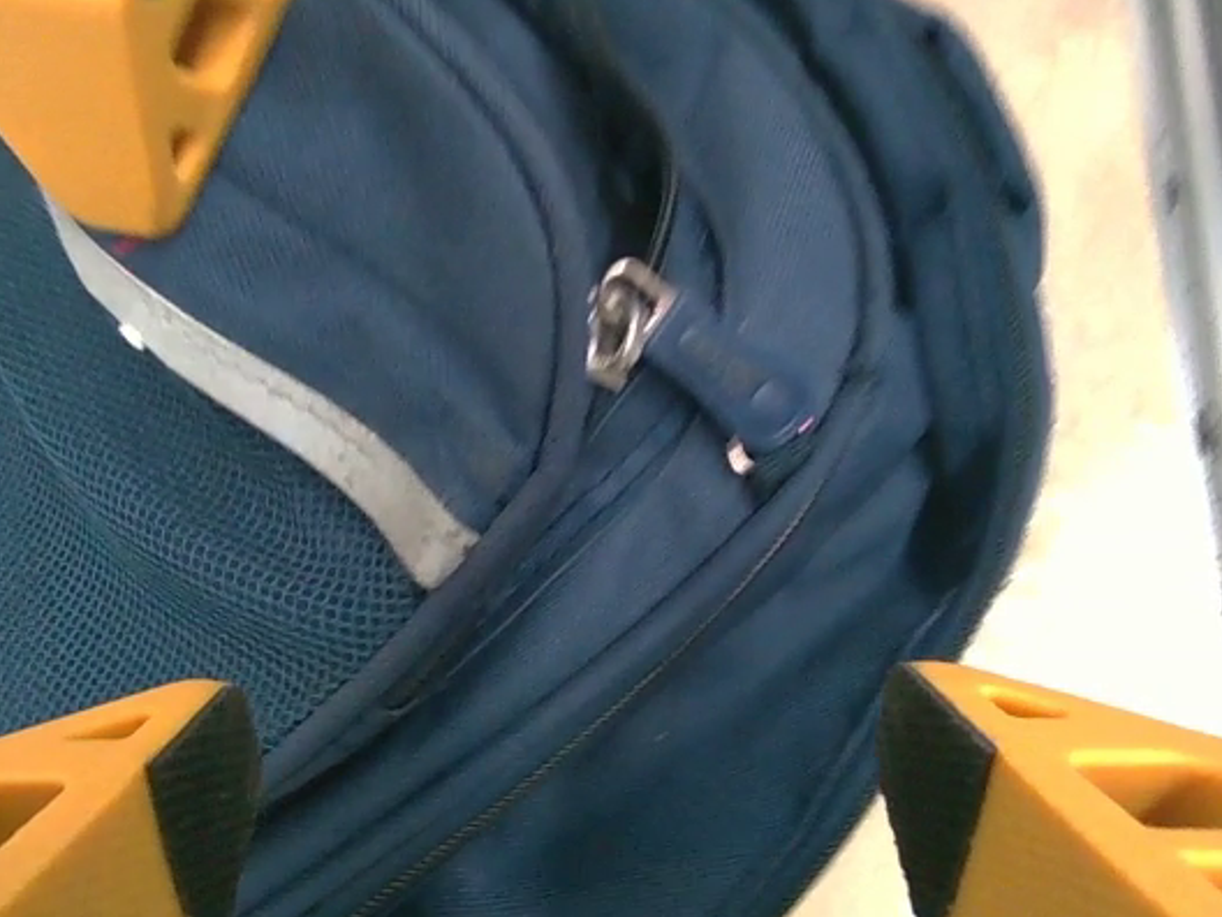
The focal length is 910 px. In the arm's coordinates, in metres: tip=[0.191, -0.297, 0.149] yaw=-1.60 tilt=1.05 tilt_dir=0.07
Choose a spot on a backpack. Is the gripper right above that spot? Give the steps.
Backpack: pixel (563, 411)
Going straight down, the gripper lands at: (675, 866)
Gap right in the picture ~ -0.001 m
Gap up in the picture ~ 0.037 m
Picture right, in the arm's axes = (cos(yaw), sin(yaw)) = (cos(-1.60), sin(-1.60)) = (-0.029, -1.000)
Picture up, in the arm's axes = (-sin(yaw), cos(yaw)) = (1.000, -0.029)
Move = gap right * picture right + gap up * picture up = -0.001 * (-0.029, -1.000) + 0.037 * (1.000, -0.029) = (0.037, 0.000) m
New position = tip + move = (0.191, -0.297) + (0.037, 0.000) = (0.228, -0.297) m
Length of the move = sqrt(0.037**2 + 0.000**2) = 0.037 m
Lined up (within 0.02 m)? 0.037 >= 0.02, so no
